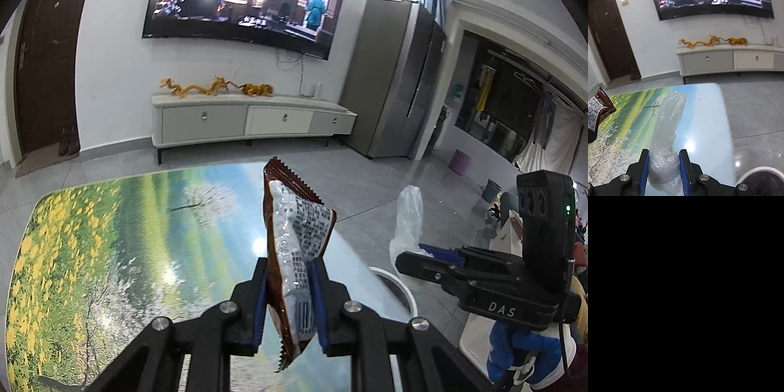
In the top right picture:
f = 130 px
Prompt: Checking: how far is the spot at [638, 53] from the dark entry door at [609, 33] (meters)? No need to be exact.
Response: Approximately 1.07 meters

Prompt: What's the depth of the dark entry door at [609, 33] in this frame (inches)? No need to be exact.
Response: Approximately 78 inches

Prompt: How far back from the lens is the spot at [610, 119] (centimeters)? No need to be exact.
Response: Approximately 40 centimeters

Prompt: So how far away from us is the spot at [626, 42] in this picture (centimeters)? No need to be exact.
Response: Approximately 209 centimeters

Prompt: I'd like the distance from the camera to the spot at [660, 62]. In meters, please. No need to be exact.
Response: Approximately 1.73 meters

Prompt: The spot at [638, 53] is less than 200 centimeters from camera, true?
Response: Yep

